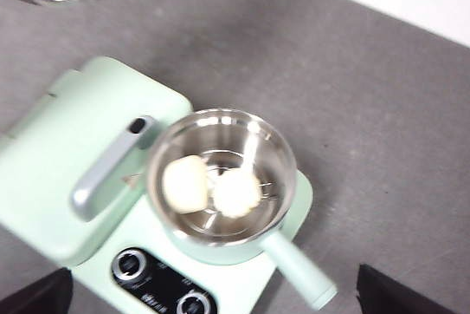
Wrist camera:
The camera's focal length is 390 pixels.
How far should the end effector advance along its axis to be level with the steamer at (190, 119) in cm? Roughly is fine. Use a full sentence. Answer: Looking down the gripper's axis, the fingertips are behind the steamer at (190, 119) by 30 cm.
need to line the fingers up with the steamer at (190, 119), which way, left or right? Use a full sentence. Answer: Measured against the claw, the steamer at (190, 119) lies left.
